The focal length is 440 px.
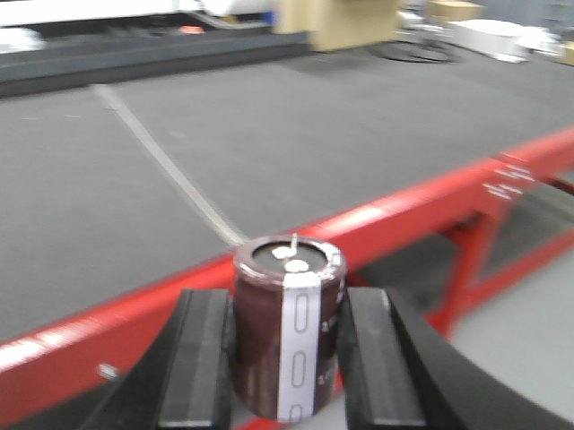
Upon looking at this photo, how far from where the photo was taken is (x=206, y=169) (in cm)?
85.8

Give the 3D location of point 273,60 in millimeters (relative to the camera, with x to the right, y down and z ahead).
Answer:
(-40, -489, 1533)

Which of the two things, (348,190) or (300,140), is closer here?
(348,190)

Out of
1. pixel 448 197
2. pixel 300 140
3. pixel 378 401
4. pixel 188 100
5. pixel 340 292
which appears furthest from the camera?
pixel 188 100

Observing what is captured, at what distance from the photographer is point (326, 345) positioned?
0.111 metres

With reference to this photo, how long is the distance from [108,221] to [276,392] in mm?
650

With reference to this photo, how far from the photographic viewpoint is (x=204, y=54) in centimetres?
140.3

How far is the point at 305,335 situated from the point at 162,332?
0.110ft

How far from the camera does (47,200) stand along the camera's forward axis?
75.6cm

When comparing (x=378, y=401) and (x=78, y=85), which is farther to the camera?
(x=78, y=85)

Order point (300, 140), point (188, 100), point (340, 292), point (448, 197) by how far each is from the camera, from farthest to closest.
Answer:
point (188, 100) > point (300, 140) > point (448, 197) > point (340, 292)

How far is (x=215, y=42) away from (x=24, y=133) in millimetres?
530

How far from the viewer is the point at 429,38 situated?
1.583 m

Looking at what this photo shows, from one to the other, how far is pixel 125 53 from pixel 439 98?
0.885 meters

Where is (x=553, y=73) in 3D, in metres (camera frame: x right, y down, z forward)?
(0.806, -0.384, 1.337)

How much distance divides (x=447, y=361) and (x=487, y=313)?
65.67 inches

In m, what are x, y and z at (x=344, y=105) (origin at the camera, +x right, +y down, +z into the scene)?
(0.155, -0.252, 1.159)

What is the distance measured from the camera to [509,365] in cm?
139.0

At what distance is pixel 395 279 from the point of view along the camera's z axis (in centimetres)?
168.5

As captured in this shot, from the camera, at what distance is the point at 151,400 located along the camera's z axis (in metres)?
0.076

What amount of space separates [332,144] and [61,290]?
0.605m

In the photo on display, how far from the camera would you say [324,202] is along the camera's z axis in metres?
0.763

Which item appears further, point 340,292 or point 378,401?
point 340,292
